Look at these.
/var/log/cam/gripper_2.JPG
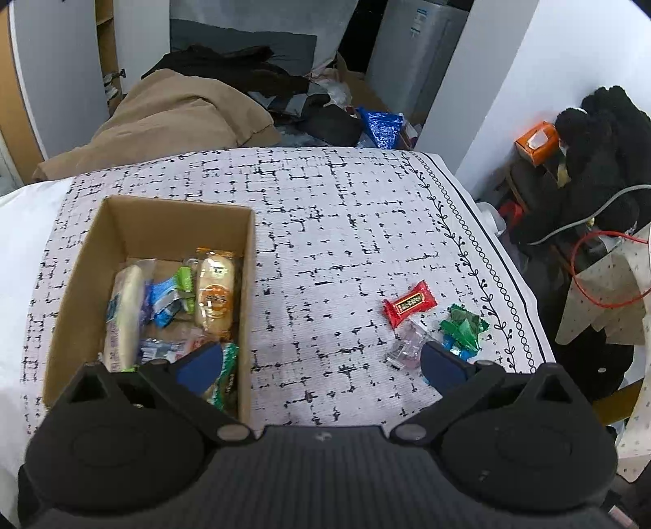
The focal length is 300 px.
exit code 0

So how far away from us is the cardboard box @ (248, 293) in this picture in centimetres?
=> About 22.2 centimetres from the camera.
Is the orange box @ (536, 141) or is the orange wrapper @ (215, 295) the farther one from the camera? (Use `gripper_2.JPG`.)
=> The orange box is more distant.
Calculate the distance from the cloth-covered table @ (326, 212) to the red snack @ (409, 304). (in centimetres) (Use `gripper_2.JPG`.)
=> That's roughly 16.8 centimetres.
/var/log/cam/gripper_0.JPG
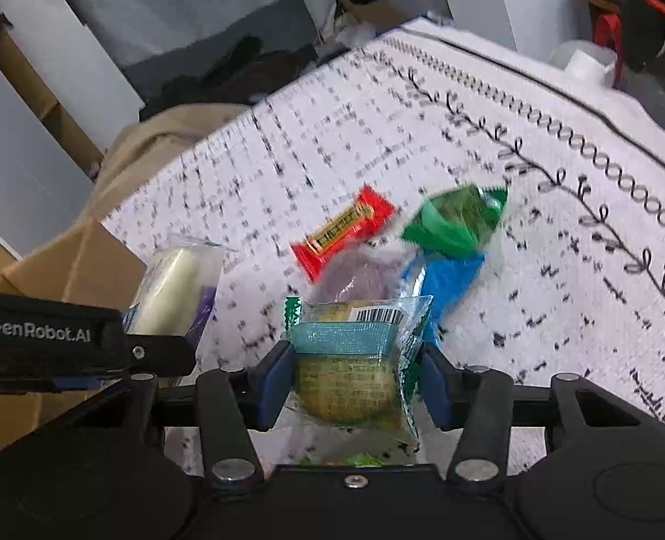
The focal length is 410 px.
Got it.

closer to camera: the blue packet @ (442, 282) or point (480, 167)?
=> That's the blue packet @ (442, 282).
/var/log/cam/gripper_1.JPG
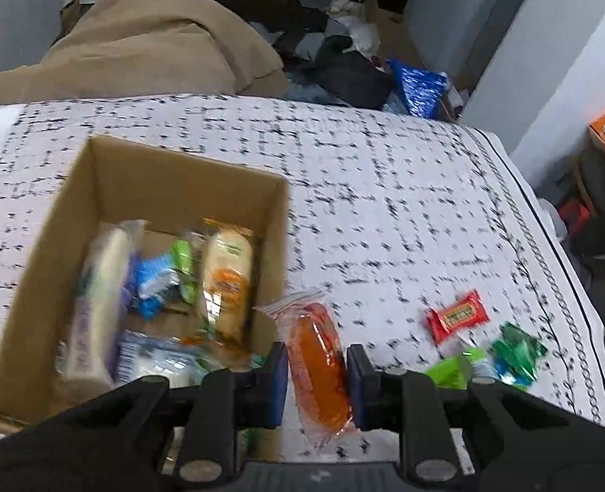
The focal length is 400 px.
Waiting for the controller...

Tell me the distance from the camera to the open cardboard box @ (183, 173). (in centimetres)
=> It's roughly 28.1 centimetres from the lens.
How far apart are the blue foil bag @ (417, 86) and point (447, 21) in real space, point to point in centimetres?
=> Looks like 37.5 centimetres.
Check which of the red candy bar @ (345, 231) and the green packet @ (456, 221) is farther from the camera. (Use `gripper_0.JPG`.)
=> The red candy bar, I'd say.
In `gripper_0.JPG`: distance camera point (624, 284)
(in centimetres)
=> I'd estimate 16.6 centimetres.
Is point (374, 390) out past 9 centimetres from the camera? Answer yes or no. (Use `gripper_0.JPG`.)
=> yes
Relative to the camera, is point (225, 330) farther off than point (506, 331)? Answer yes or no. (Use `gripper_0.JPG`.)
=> yes
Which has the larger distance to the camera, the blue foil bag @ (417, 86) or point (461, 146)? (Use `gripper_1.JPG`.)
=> The blue foil bag @ (417, 86) lies farther out.
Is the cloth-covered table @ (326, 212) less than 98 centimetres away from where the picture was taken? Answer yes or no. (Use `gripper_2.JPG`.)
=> yes
